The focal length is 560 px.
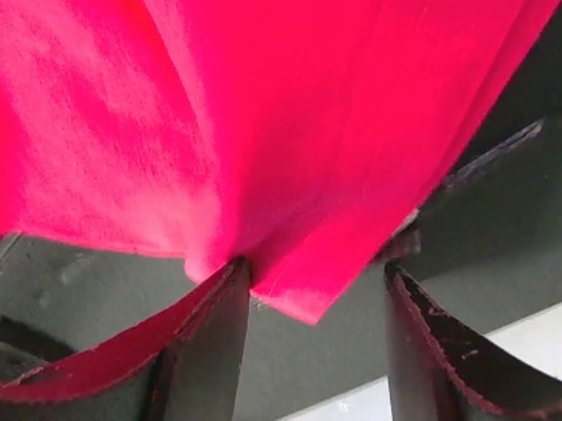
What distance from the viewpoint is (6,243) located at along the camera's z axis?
6.99 inches

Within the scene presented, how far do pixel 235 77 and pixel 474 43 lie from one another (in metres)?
0.045

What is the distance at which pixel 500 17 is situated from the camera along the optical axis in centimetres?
9.3

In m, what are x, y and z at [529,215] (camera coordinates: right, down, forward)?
(0.059, 0.001, 0.128)

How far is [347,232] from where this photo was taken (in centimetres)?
13.2

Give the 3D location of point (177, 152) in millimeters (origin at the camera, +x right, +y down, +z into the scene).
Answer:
(-23, -13, 129)

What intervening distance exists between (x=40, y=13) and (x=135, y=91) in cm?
2.2

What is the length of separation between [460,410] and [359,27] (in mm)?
71

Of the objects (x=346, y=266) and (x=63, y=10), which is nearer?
(x=63, y=10)

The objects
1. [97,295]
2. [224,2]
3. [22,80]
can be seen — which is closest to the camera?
[224,2]

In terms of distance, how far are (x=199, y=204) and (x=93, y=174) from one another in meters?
0.028

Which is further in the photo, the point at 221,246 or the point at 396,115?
the point at 221,246

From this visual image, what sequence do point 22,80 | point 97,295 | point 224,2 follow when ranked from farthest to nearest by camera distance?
point 97,295
point 22,80
point 224,2

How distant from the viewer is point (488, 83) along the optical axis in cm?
10.3

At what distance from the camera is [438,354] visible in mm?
84

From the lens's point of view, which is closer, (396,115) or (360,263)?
(396,115)

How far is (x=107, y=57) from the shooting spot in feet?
0.380

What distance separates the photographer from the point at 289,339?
186mm

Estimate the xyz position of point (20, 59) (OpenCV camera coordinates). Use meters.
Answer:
(-0.055, -0.032, 0.123)

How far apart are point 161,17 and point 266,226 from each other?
54 millimetres

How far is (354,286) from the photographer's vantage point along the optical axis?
159mm

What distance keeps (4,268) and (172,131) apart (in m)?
0.097

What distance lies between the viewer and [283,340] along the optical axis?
18.7 cm
